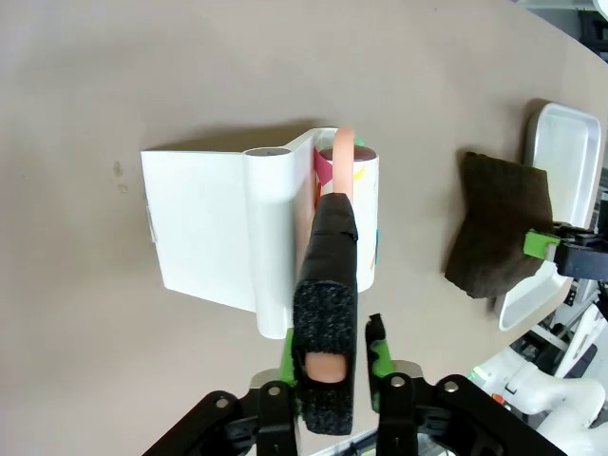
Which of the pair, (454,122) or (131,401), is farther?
(454,122)

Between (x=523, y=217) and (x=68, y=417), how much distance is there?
495mm

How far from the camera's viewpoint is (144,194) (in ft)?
0.71

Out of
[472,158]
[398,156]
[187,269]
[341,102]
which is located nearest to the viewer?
[187,269]

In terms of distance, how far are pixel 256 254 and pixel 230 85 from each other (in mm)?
120

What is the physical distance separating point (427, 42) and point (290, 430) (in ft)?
1.03

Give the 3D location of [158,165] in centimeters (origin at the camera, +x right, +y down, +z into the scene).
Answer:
(-9.2, -4.2, 20.1)

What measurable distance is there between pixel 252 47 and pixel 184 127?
0.07 meters

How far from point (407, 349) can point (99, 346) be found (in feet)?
1.16

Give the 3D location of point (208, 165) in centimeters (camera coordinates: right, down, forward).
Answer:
(-5.4, -3.8, 18.6)

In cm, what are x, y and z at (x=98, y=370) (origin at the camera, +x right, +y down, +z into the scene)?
(-17.6, 11.8, 24.2)

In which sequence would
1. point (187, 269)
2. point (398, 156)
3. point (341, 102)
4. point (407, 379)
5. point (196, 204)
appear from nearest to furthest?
point (407, 379) → point (196, 204) → point (187, 269) → point (341, 102) → point (398, 156)

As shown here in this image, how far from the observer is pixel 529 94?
360 millimetres

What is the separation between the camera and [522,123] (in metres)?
0.37

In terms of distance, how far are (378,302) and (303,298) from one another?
271 mm

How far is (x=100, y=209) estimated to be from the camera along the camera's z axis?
0.671 feet

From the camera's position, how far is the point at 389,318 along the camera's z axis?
37.4 cm

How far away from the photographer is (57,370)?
0.22 metres

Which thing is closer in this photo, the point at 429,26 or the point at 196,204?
the point at 196,204

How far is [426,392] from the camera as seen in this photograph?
9.6cm

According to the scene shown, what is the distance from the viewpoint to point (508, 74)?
0.33 m

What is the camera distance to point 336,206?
15.7 centimetres

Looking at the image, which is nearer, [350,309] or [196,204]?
[350,309]
